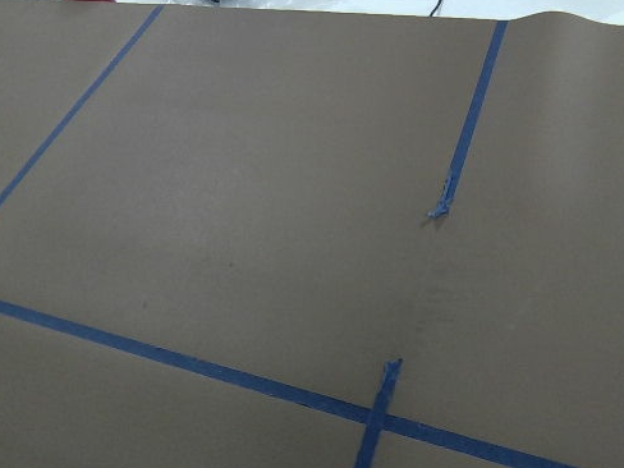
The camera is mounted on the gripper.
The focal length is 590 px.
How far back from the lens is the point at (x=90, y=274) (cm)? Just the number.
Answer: 48.8
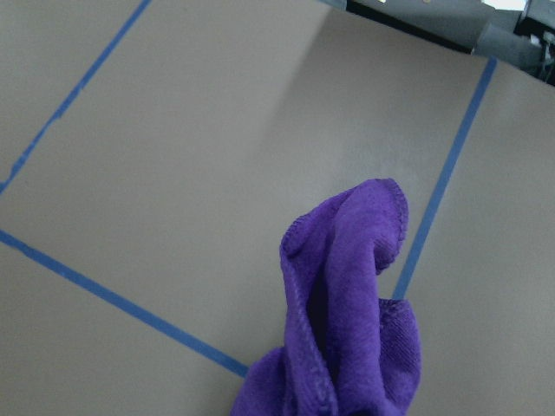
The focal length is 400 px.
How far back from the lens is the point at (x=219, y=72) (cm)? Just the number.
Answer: 46.4
